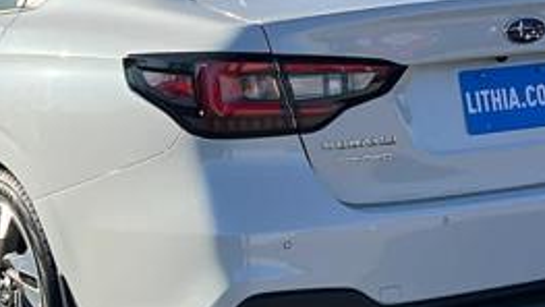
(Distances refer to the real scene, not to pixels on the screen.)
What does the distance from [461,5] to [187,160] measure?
817 millimetres

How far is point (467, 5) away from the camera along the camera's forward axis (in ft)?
12.2

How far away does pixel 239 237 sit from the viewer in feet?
11.4

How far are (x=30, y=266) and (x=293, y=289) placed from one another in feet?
3.15

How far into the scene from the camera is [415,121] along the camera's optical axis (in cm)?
363

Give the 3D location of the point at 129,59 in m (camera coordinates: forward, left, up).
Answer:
(3.69, 0.37, 0.24)

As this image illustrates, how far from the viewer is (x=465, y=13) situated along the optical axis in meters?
3.70

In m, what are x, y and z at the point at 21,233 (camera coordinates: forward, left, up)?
(4.10, 0.71, -0.23)

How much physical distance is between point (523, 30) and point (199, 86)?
2.83ft

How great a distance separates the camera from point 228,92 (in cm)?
350

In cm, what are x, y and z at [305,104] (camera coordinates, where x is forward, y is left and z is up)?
(352, -8, 12)

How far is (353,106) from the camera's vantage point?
3554 millimetres

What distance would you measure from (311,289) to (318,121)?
1.33 feet

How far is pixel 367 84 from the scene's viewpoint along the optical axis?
3572 millimetres

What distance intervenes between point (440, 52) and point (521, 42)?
0.24 meters

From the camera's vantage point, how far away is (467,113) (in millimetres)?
3690

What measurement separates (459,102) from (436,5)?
0.84 feet

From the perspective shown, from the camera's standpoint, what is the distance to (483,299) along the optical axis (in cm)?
373
